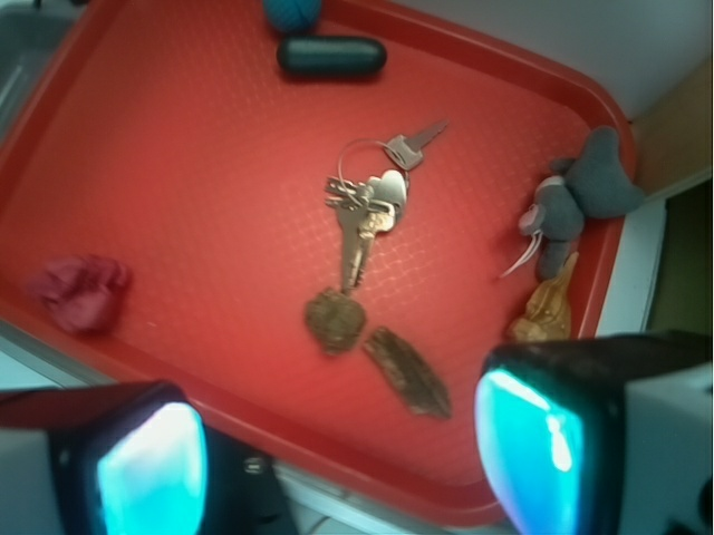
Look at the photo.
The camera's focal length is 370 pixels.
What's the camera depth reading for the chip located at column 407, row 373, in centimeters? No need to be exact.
21 cm
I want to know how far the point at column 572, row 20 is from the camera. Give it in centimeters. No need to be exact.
22 cm
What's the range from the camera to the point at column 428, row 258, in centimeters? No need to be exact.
24 cm
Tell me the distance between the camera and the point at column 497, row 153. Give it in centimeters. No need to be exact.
25 cm
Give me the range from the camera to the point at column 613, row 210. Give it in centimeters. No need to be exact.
21 cm
